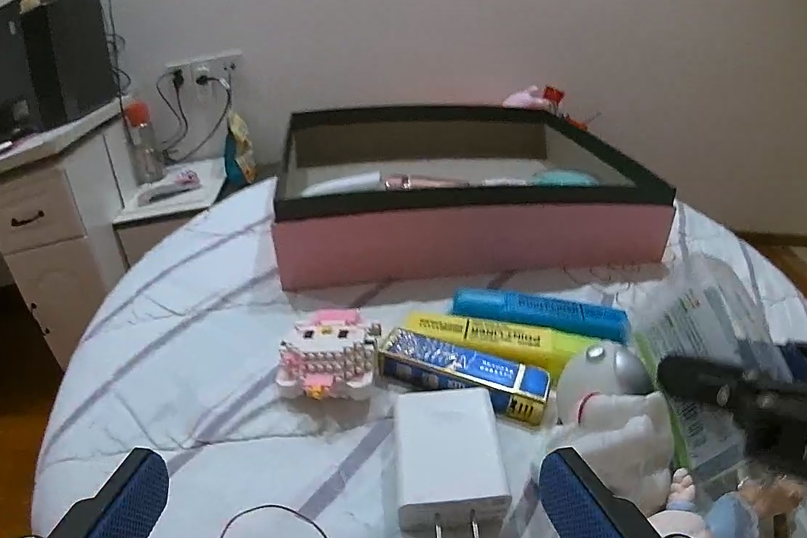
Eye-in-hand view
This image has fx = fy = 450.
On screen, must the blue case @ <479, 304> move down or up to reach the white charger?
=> down
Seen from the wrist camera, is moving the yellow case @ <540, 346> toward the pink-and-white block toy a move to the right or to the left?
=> left
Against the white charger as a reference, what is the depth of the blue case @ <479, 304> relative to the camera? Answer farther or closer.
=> farther
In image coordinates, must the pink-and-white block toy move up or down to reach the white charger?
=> down
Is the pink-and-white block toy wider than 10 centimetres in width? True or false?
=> false
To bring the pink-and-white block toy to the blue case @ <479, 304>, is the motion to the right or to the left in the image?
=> right
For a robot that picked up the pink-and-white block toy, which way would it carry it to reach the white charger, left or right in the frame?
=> right
